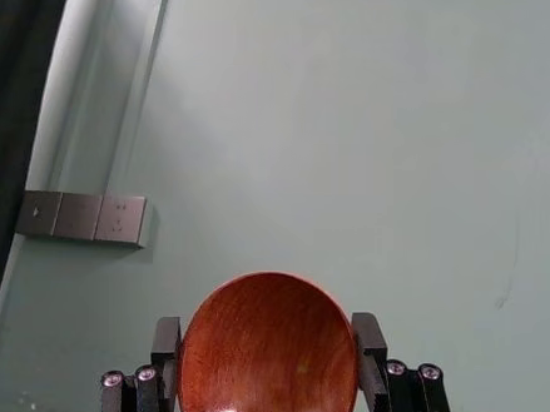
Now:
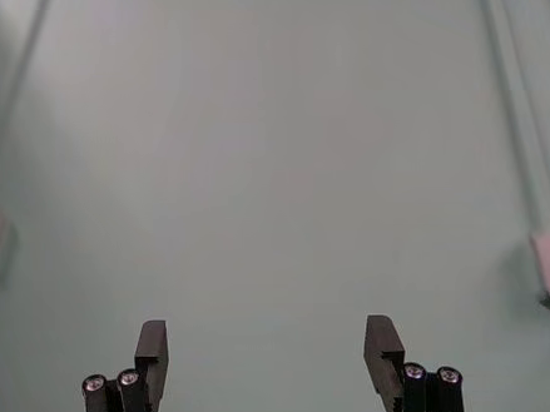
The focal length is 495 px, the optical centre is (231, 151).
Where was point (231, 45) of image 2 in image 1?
[351, 33]
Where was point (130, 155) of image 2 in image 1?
[256, 144]
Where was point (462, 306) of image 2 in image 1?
out of view
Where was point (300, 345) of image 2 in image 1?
[418, 331]
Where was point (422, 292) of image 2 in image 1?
[544, 290]
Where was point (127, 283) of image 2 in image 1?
[256, 263]
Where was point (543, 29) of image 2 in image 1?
out of view
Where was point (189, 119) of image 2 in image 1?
[311, 109]
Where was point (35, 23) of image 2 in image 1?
[161, 11]
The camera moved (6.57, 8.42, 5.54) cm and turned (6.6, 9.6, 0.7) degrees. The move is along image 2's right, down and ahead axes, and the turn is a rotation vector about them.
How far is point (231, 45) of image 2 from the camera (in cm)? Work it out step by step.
Same point in image 1: (351, 33)
Lens distortion: small
Without the rotation = (351, 33) rotated by (-6.6, -9.6, -0.7) degrees = (263, 93)
Disparity in y = 93 - 45 = 48 px
Pixels from centre = 93 - 151 = -58 px
Depth = (focal length * move down - pixels from centre * move ahead) / disparity = (495 * 8.42 - (-58) * 5.54) / 48 = (4167.9 - (-321.32)) / 48 = 4489.22 / 48 = 93.5 cm
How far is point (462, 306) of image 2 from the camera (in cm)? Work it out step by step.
Same point in image 1: out of view, so can't triangulate
Depth ≈ 69.2 cm
